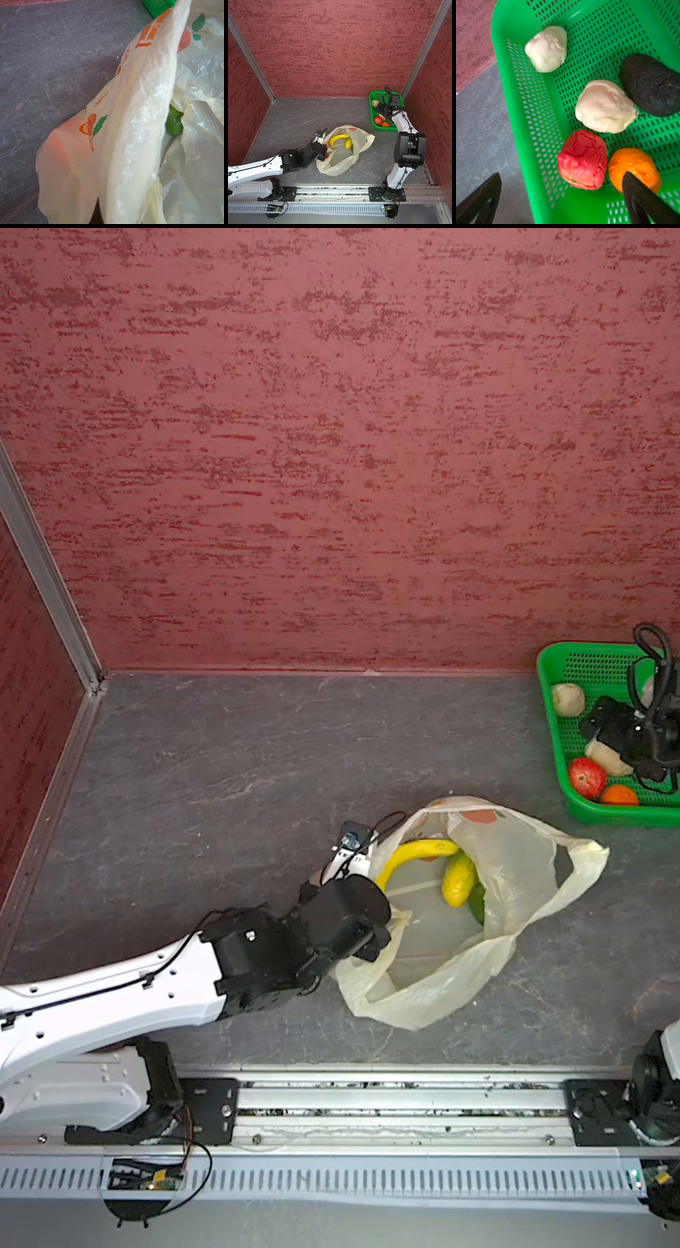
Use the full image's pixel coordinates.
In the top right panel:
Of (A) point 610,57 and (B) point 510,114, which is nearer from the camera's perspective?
(B) point 510,114

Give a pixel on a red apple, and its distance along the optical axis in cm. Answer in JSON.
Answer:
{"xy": [582, 161], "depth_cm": 15.8}

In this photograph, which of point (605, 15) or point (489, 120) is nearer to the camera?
point (605, 15)

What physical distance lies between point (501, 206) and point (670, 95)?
0.36 m

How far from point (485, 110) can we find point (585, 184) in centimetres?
30.0

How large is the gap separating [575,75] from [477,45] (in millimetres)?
255

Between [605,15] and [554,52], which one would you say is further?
[605,15]

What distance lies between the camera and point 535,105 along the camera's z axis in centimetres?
19.5

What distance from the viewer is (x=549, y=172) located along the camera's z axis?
0.17m

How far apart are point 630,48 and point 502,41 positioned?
0.21 meters

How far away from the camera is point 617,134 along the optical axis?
0.21 meters

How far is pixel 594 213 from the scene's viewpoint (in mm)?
178

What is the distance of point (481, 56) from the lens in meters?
0.32

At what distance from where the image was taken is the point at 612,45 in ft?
0.72

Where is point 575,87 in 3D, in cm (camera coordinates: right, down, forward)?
(1.3, -4.3, 23.5)

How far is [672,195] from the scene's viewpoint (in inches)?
6.51

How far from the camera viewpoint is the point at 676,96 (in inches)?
5.79

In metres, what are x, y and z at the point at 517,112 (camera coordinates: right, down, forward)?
(-0.068, 0.001, 0.166)

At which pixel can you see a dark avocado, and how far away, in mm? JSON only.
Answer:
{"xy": [654, 85], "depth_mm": 152}

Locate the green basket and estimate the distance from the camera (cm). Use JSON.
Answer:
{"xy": [503, 58], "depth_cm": 18.3}
